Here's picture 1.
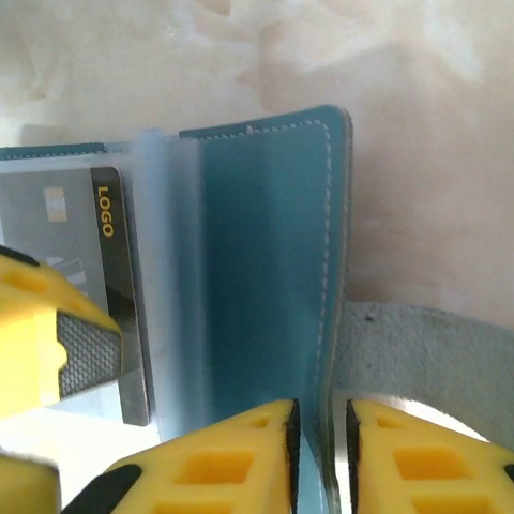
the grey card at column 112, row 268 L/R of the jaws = Left.
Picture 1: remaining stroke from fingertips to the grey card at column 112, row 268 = 4.9cm.
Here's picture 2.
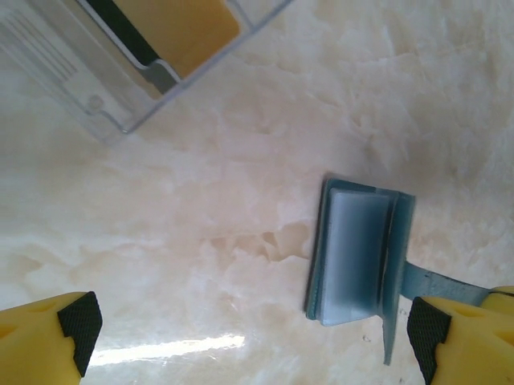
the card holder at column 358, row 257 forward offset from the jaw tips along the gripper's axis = 12.3cm.
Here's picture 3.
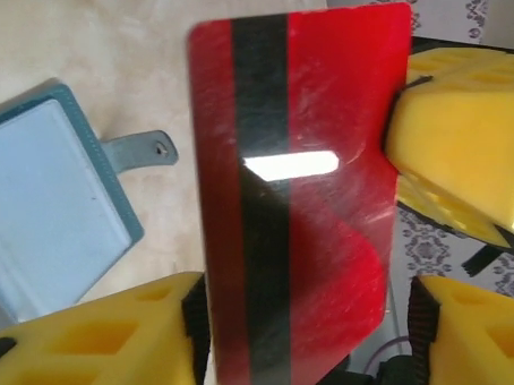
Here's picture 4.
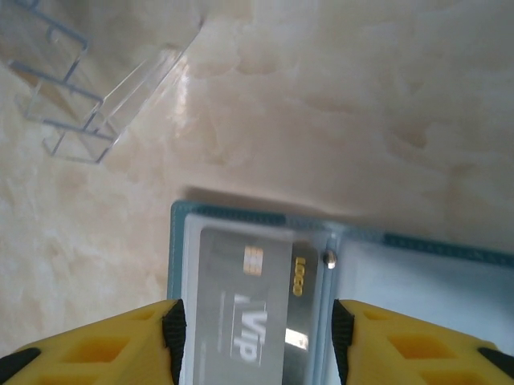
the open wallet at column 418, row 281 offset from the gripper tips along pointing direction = 1.9cm.
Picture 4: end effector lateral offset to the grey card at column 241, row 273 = 0.7cm left.
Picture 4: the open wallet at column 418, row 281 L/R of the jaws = Right.
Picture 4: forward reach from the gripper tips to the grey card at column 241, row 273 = 4.1cm.
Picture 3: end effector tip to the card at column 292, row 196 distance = 2.5cm.
